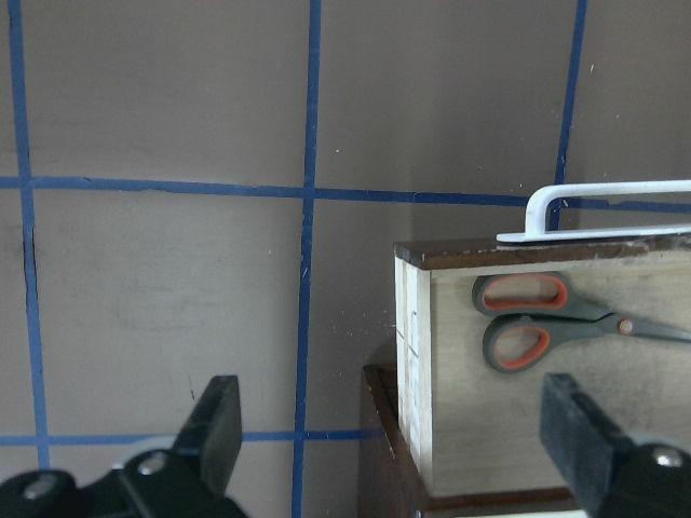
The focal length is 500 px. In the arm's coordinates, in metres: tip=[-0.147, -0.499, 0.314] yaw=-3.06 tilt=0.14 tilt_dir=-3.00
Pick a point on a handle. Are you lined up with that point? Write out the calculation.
Handle: pixel (516, 340)
Where the gripper would land: (326, 234)
Gap right in the picture ≈ 0.131 m
Gap up in the picture ≈ -0.066 m
Picture right, in the arm's axes = (cos(yaw), sin(yaw)) = (cos(-3.06), sin(-3.06)) = (-0.997, -0.082)
Picture up, in the arm's axes = (-sin(yaw), cos(yaw)) = (0.082, -0.997)
Move = gap right × picture right + gap up × picture up = 0.131 × (-0.997, -0.082) + (-0.066) × (0.082, -0.997) = (-0.136, 0.055) m
Goal = tip + move = (-0.147, -0.499) + (-0.136, 0.055) = (-0.283, -0.444) m
Distance to move = √((-0.136)² + 0.055²) = 0.147 m
Lined up (within 0.02 m)? 0.147 ≥ 0.02, so no
